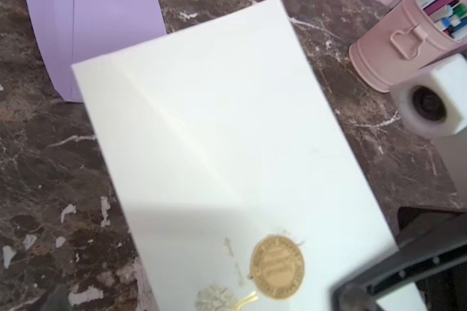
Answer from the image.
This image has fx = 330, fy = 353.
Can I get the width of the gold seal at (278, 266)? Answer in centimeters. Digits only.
2.4
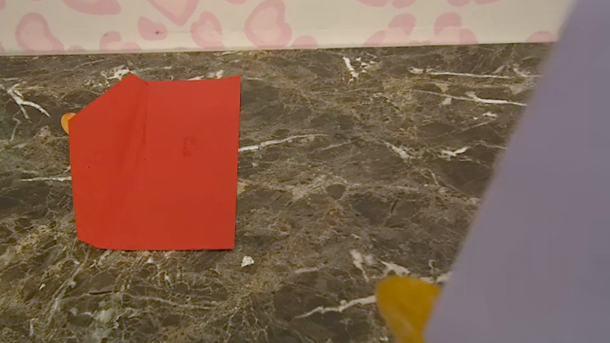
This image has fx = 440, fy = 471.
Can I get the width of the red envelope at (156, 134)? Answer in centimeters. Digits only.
14.5
